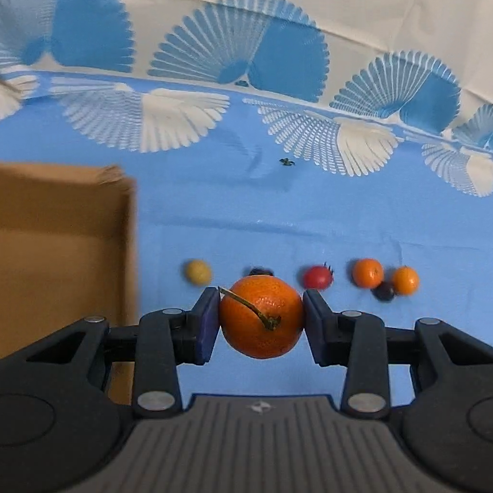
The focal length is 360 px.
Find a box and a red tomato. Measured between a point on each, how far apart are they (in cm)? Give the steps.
Box: at (1, 254), depth ≈ 28.3 cm
Red tomato: at (319, 278), depth ≈ 39.4 cm
Offset in the image plane ≈ 32.3 cm
Depth offset = 39.4 - 28.3 = 11.1 cm
Straight-line distance = √(offset in the image plane² + depth offset²) = √(32.3² + 11.1²) = 34.2 cm
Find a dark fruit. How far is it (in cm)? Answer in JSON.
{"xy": [383, 293], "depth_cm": 41.9}
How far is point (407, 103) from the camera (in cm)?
59.7
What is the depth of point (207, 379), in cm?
31.8
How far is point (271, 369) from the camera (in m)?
0.34
